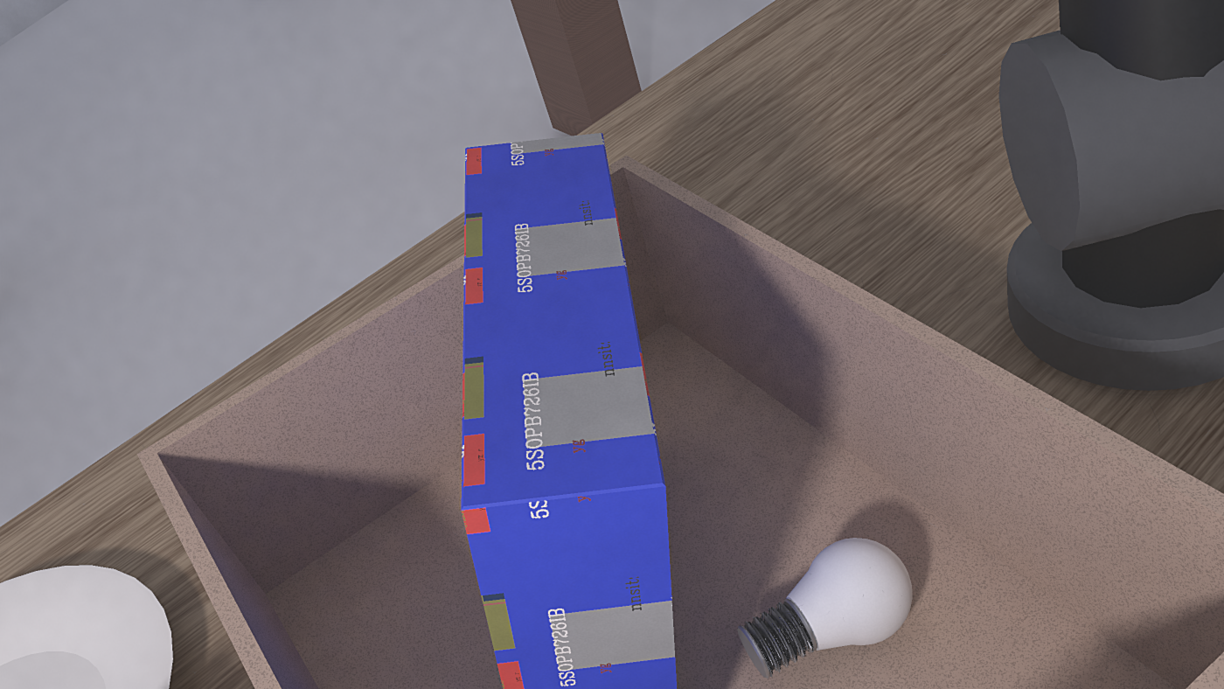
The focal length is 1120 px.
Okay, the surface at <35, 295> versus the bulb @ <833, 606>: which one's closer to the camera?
The bulb @ <833, 606>

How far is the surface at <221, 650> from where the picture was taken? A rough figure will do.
About 596 mm

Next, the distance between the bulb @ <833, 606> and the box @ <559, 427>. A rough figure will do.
About 179 mm

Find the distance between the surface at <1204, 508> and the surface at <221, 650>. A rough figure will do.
About 475 mm

